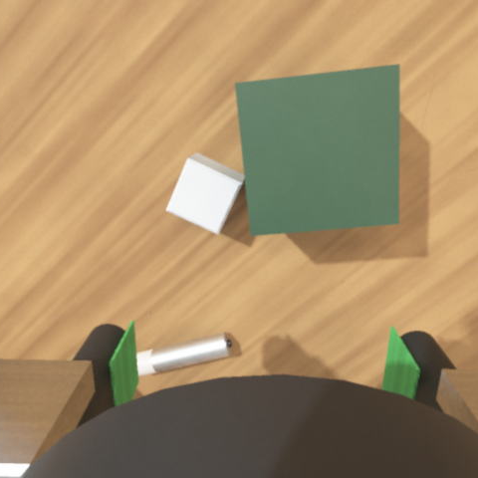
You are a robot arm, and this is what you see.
**Question:** Required end-effector translation to the cube seen at [321, 150]?
**Answer:** right: 0.017 m, then up: 0.048 m, then forward: 0.030 m

**Question:** How far is the cube seen at [205, 192] from the end of the gripper fingers?
**Answer:** about 0.065 m

**Question:** lateral delta fingertips to the battery
**Answer:** left: 0.032 m

**Question:** left or right of the gripper, pixel [474, 216]?
**Answer:** right

**Question:** How far ahead of your fingertips is the battery, counting only the way the gripper faces?
**Answer:** about 0.064 m

**Question:** Left or right: which way must the jaws travel to line up with pixel [37, 322]?
**Answer:** left

**Question:** Estimate how far pixel [49, 286] sits to the left or right of the gripper tips.
**Answer:** left: 0.093 m

